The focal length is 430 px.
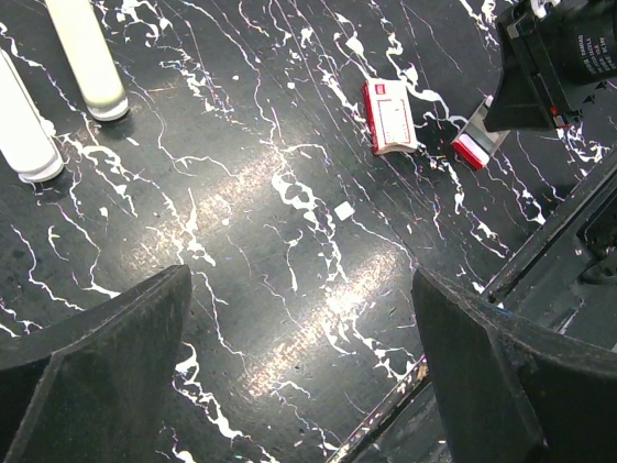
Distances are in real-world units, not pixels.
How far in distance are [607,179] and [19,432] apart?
0.556m

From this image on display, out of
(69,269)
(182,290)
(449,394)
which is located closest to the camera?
(449,394)

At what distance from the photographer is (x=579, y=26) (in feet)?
0.946

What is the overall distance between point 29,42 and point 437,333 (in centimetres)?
36.7

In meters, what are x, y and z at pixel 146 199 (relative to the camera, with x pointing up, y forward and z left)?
(0.025, 0.331, 0.125)

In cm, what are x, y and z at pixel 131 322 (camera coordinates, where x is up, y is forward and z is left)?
(-2.1, 9.9, 4.1)

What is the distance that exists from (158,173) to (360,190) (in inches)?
6.69

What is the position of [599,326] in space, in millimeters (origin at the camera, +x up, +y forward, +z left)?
(-96, 434, -295)

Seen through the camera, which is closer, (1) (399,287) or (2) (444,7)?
(1) (399,287)

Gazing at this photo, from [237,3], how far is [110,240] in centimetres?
23.4

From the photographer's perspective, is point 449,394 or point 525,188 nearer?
point 449,394

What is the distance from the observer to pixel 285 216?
360 millimetres

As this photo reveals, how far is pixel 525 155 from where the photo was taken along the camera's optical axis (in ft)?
1.450

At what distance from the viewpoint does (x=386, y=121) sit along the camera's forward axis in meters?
0.388

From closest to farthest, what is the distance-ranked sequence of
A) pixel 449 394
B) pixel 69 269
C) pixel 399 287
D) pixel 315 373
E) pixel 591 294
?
pixel 449 394
pixel 69 269
pixel 315 373
pixel 399 287
pixel 591 294

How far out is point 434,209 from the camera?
1.316ft

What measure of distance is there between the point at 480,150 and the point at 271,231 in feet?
0.714

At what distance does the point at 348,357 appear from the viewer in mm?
355

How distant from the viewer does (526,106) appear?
35.7 centimetres

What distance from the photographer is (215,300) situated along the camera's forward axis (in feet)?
1.094

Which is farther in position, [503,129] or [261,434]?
[503,129]

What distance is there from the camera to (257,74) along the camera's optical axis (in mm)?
373
